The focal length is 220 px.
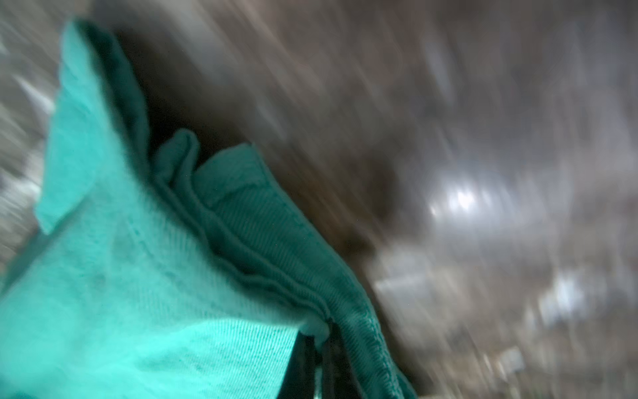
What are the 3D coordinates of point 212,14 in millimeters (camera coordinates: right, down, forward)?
(-32, -55, 69)

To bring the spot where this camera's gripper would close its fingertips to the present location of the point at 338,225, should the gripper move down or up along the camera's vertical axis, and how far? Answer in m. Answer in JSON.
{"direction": "up", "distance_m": 0.042}

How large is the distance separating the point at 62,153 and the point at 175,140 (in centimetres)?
4.7

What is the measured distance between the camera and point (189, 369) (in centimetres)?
11.7

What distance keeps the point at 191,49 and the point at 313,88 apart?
0.142 feet

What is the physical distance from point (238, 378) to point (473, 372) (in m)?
0.118

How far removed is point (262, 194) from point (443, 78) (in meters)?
0.070

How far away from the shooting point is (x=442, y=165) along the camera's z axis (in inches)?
2.87

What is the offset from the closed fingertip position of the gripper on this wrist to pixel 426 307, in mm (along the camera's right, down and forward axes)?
(49, -7, 5)

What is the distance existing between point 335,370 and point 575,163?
0.090 metres

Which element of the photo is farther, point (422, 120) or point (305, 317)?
point (305, 317)

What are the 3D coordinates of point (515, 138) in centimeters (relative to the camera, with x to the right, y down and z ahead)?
(5.9, -1.8, 6.5)

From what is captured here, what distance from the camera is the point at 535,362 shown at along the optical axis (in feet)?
0.327

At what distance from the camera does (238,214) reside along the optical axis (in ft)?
0.305

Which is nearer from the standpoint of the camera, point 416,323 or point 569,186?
point 569,186

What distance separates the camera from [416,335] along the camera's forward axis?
0.359 ft

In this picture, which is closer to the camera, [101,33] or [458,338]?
[101,33]

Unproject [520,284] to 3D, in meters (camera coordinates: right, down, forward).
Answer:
(0.078, 0.028, 0.085)

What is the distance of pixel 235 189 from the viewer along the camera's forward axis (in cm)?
9.1

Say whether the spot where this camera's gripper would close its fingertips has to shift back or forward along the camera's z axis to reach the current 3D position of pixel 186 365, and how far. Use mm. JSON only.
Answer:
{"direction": "forward", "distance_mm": 20}

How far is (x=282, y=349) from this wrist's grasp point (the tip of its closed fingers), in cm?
1.7

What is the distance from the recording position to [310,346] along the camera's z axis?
0.256ft

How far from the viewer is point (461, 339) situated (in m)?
0.103

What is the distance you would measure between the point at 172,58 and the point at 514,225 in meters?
0.129

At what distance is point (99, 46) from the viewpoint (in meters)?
0.076
